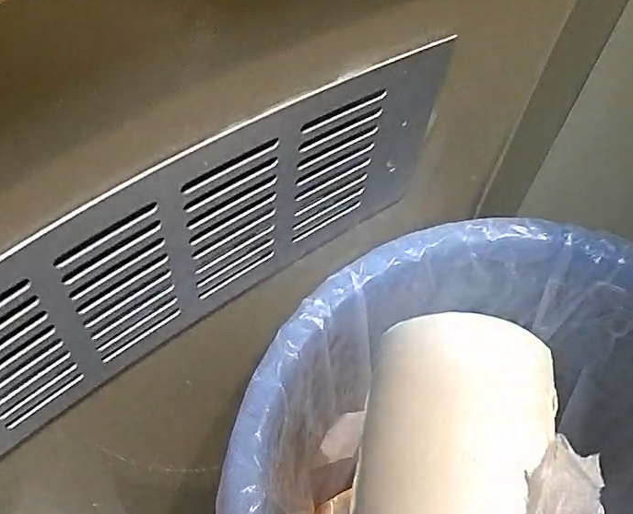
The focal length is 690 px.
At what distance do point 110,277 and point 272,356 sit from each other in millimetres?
87

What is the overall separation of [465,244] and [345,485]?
0.144 metres

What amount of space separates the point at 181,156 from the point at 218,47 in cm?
3.0

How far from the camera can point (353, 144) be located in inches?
8.22

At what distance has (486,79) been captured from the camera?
231mm

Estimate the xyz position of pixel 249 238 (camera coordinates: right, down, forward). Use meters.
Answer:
(-0.021, -0.006, 0.211)

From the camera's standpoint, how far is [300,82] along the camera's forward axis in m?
0.173

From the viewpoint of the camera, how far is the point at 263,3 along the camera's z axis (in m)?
0.143

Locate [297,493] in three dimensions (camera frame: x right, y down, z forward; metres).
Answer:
(-0.011, 0.103, 0.291)

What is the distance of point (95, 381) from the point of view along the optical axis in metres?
0.211

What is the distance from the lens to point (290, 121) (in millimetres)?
182

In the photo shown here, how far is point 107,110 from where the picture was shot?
13.9 centimetres

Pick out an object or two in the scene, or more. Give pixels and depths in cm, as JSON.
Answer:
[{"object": "white cardboard tube", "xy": [447, 483], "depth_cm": 14.0}, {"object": "slotted metal vent panel", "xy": [100, 328], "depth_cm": 19.4}]

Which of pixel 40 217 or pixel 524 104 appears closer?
pixel 40 217

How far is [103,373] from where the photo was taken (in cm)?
21.1

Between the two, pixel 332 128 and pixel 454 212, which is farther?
pixel 454 212

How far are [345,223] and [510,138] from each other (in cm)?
9.0

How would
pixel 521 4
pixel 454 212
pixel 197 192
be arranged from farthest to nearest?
pixel 454 212 → pixel 521 4 → pixel 197 192
